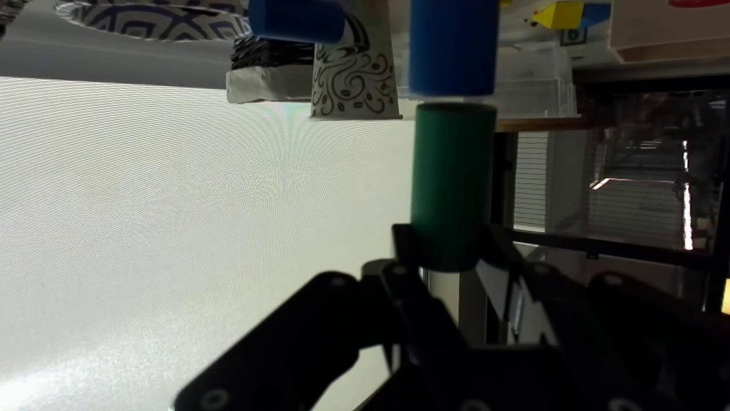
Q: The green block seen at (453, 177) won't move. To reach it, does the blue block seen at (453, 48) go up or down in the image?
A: down
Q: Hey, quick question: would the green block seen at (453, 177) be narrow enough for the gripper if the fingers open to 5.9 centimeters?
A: yes
